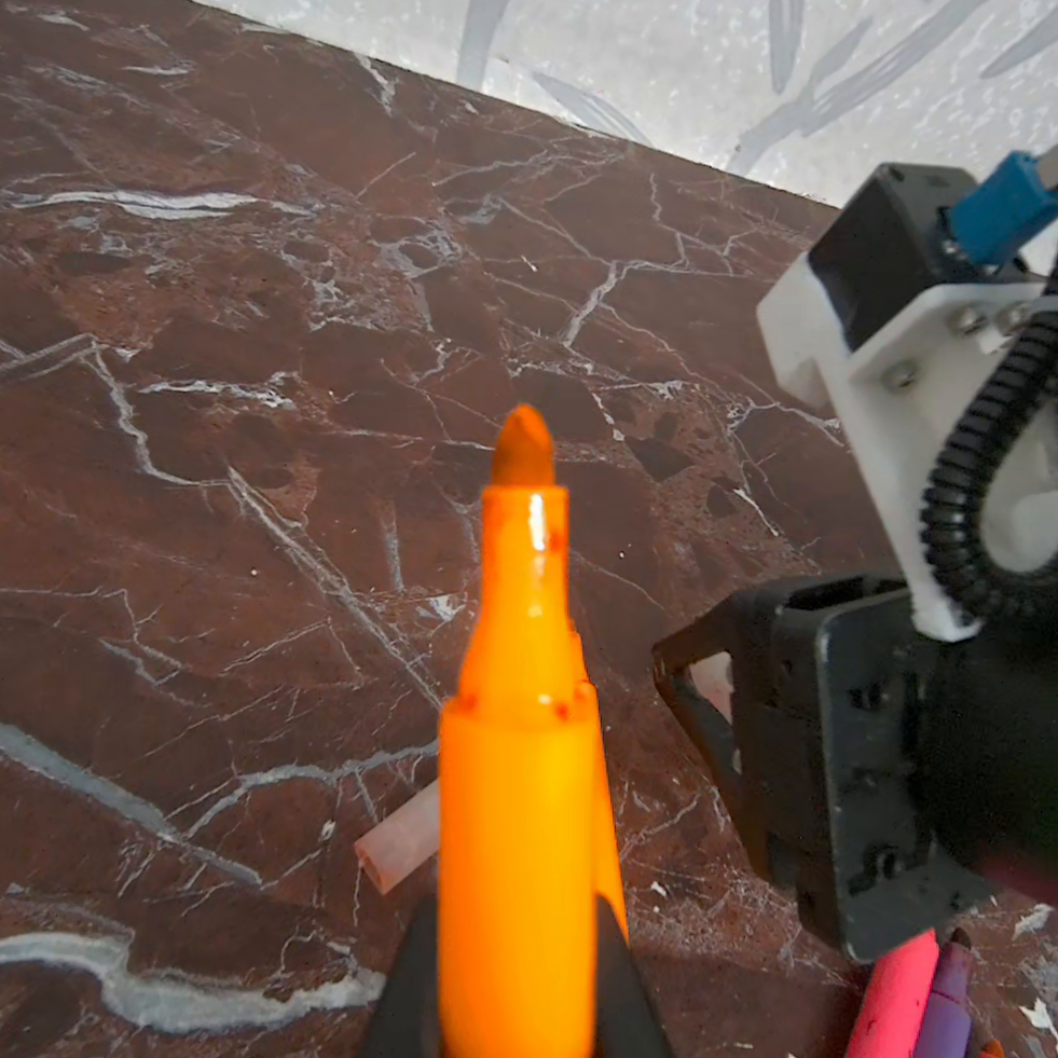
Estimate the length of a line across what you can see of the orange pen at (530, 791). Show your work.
Actual span ≈ 1.5 cm
Edges: (441, 791), (606, 791)
Span in pixels = 606 - 441 = 165 px
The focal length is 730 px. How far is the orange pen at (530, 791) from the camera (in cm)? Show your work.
Depth = focal length · actual span / span in pixels = 730 · 1.5 / 165 = 6.6 cm
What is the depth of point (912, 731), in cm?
14.6
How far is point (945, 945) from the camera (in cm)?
23.3
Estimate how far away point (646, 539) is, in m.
0.301
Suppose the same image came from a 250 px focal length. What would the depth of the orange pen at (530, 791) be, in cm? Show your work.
Depth = focal length · actual span / span in pixels = 250 · 1.5 / 165 = 2.3 cm
